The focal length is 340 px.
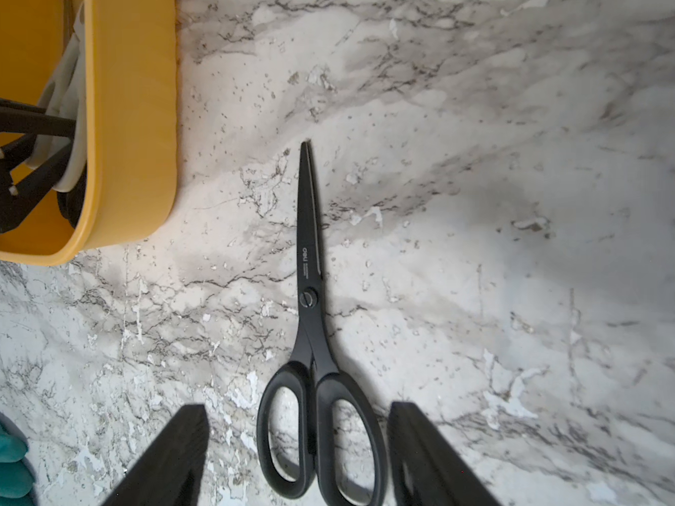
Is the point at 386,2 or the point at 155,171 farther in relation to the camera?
the point at 155,171

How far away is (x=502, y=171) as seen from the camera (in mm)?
146

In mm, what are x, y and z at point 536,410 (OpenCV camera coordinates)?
(76, 57, 150)

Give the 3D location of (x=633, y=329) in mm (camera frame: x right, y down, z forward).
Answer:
(101, 24, 137)

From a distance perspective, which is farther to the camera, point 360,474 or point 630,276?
point 360,474

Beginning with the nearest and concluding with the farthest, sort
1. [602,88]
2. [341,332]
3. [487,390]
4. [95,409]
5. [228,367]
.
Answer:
[602,88]
[487,390]
[341,332]
[228,367]
[95,409]

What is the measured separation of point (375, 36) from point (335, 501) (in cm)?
21.2

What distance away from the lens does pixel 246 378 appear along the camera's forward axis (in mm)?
203

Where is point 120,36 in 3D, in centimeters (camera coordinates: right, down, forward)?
(-11.0, -10.3, 15.2)

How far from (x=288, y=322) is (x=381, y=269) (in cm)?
6.0

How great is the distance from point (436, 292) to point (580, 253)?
5.2 cm

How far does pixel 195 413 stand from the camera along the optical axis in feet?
0.279

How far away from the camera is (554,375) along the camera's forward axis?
14.7 centimetres

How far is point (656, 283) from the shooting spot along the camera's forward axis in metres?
0.134

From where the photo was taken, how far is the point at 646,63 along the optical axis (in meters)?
0.128

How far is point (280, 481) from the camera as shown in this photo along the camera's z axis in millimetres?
190

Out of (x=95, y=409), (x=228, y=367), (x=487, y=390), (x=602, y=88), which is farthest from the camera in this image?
(x=95, y=409)

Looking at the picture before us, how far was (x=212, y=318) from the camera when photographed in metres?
0.209

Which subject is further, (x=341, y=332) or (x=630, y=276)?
(x=341, y=332)

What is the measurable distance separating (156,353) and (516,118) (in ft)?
0.809

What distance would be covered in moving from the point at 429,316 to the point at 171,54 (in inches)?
7.98

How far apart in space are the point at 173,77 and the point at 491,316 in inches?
8.30

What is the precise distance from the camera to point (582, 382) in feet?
0.471
